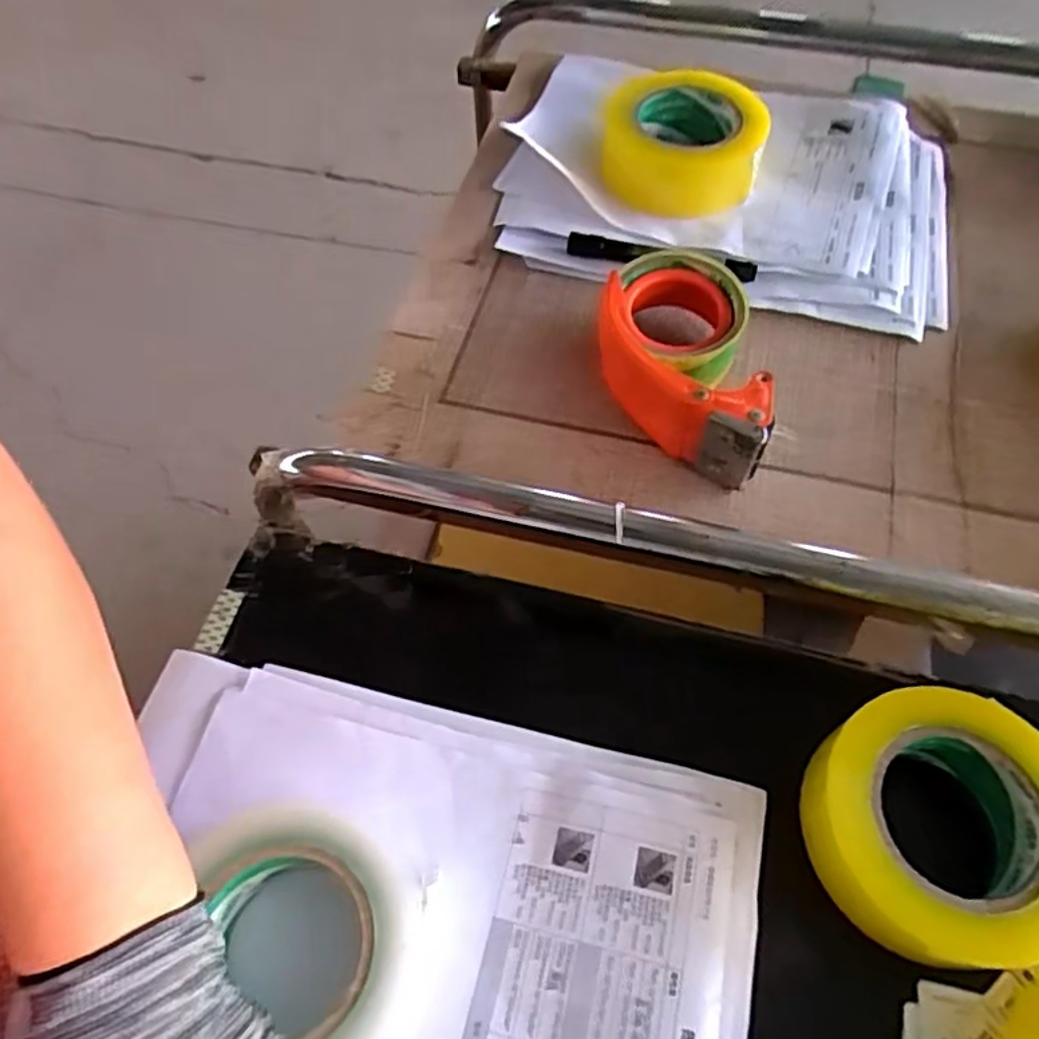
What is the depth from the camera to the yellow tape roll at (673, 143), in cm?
57.3
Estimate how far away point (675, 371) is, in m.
0.443
